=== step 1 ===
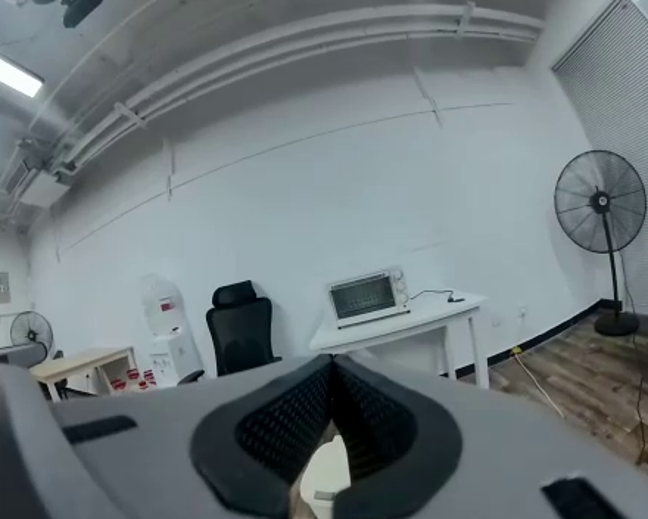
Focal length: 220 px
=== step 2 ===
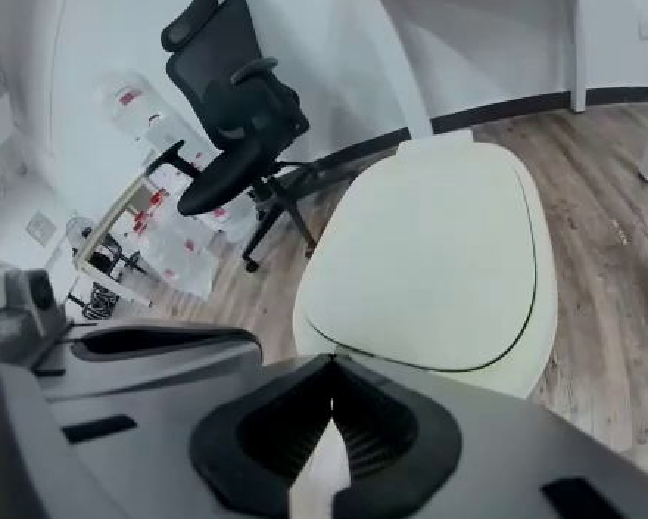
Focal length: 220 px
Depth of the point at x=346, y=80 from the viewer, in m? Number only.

0.82

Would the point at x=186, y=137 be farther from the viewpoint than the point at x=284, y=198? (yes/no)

Yes

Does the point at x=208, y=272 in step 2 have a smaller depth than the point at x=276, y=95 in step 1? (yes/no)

Yes

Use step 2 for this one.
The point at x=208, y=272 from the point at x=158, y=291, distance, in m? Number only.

0.92

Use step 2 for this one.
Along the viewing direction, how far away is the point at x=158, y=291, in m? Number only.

1.70

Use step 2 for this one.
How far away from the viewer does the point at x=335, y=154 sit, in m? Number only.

1.16

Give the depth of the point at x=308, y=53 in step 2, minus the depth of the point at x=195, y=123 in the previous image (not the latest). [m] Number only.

-1.06

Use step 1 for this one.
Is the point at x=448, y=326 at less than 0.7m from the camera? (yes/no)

No

